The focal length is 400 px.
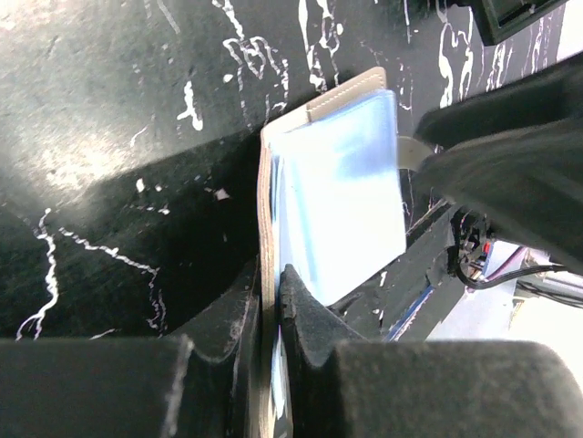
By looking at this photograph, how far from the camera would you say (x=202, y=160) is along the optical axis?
0.142 meters

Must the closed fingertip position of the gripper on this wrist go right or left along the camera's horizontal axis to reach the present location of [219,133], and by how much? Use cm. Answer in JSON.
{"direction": "left", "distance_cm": 1.9}

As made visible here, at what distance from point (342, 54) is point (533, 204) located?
0.354 feet

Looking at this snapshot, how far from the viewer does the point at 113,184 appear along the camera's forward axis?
0.390ft

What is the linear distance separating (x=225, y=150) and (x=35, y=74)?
0.066 m

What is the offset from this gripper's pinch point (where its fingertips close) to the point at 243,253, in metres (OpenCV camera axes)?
(-0.012, -0.005, 0.019)

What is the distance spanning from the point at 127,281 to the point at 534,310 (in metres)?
0.834

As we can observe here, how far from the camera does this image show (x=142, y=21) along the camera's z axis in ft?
0.377

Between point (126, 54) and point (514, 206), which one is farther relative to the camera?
point (514, 206)

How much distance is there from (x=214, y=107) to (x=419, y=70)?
6.55 inches

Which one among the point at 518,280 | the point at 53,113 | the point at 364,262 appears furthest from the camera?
the point at 518,280

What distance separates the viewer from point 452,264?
0.393m

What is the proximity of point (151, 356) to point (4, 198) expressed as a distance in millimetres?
91

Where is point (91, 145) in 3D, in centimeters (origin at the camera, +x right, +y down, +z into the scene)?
(-5.8, -2.1, 11.1)

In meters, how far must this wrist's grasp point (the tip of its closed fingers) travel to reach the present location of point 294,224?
0.036

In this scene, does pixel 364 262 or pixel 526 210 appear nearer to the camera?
pixel 526 210

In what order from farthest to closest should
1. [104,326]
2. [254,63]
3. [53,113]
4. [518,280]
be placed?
[518,280] > [254,63] > [104,326] > [53,113]

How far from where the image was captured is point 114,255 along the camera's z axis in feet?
0.405

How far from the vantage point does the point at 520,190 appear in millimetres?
137

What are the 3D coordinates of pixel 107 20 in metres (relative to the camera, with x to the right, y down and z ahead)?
(-0.051, -0.055, 0.107)

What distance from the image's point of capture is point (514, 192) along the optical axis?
5.47 inches

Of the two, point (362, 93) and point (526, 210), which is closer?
point (526, 210)

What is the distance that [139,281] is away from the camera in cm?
13.3

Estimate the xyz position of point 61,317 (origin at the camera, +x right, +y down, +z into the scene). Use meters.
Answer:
(-0.069, 0.029, 0.115)

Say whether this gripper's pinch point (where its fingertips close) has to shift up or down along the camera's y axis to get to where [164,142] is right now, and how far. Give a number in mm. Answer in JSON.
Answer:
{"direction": "up", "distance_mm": 44}

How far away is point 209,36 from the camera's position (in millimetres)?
133
